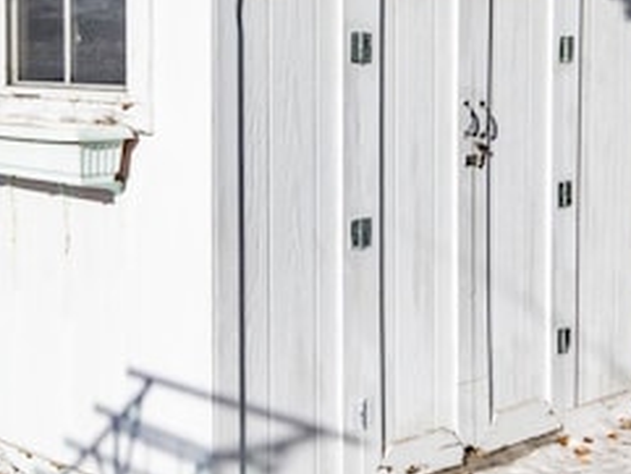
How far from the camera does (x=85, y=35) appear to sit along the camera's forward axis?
16.9 feet

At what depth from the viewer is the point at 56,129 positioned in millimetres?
4879

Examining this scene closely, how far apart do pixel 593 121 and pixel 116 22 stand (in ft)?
8.49

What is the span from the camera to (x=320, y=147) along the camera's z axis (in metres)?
4.98

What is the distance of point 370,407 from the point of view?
17.3 feet

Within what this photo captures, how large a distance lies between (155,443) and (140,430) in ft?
0.37

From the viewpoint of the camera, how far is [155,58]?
4.77m

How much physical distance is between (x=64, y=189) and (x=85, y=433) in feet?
3.52

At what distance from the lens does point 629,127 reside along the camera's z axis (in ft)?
21.3

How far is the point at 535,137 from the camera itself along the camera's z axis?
19.4 feet

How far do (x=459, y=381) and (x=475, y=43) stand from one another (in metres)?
1.53

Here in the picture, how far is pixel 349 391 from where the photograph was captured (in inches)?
204

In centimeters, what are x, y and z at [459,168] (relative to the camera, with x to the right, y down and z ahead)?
(64, -31, 553)

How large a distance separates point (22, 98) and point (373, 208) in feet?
5.42

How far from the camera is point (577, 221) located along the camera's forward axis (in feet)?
20.4

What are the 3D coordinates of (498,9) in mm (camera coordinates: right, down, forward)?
(847, -1058, 5661)

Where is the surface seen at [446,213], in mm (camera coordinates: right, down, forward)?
(581, -109, 5500)

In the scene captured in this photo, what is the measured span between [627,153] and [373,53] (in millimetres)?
1999
